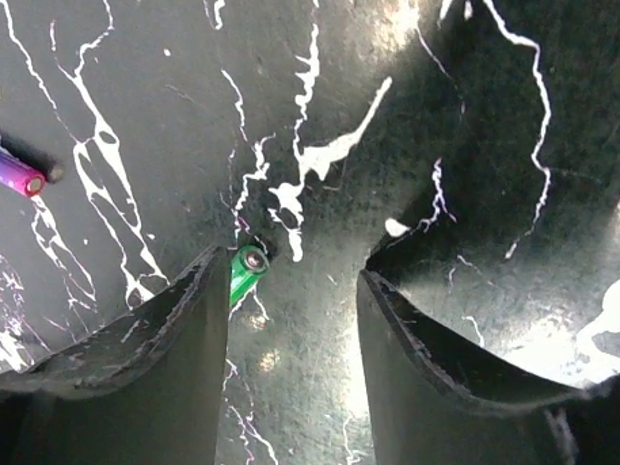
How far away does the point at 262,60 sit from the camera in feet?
0.421

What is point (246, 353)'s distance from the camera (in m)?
0.199

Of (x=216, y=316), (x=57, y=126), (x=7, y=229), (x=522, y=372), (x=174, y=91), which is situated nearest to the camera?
(x=522, y=372)

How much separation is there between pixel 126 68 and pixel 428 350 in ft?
0.377

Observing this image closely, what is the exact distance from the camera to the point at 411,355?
0.285 ft

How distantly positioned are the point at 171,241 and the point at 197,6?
83 millimetres

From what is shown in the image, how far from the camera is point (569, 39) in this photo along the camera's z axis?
9.7cm

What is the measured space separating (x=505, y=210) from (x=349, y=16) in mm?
55

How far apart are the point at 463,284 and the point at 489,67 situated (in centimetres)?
5.6

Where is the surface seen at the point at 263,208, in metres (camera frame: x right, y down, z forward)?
(-0.013, -0.007, 0.155)

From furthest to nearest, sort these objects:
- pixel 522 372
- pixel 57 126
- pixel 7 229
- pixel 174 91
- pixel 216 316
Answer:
pixel 7 229, pixel 57 126, pixel 174 91, pixel 216 316, pixel 522 372

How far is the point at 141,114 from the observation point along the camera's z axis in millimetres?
156

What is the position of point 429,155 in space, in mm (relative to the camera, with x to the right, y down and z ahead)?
(27, -18, 122)

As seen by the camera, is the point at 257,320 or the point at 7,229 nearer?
the point at 257,320

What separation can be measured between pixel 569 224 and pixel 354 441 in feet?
0.395

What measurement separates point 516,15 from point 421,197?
0.150 ft

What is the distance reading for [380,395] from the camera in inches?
4.28

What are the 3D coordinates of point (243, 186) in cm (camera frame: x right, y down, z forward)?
(-1.9, -1.3, 15.4)

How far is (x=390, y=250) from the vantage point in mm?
142

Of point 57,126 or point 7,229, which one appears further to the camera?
point 7,229

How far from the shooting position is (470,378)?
0.077 meters

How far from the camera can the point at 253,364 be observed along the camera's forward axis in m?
0.201
